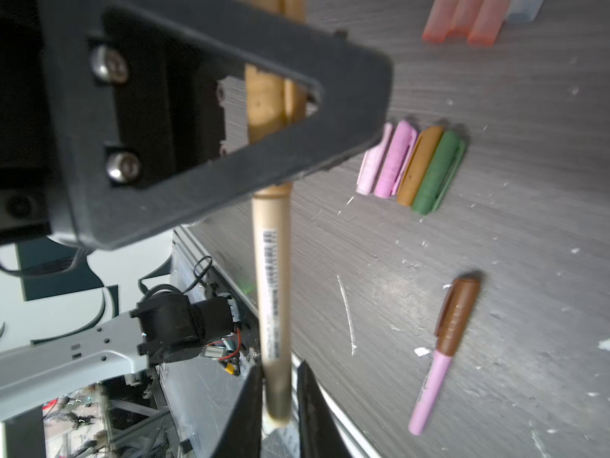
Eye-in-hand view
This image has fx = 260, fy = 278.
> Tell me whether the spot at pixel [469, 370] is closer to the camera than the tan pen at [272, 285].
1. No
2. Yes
1
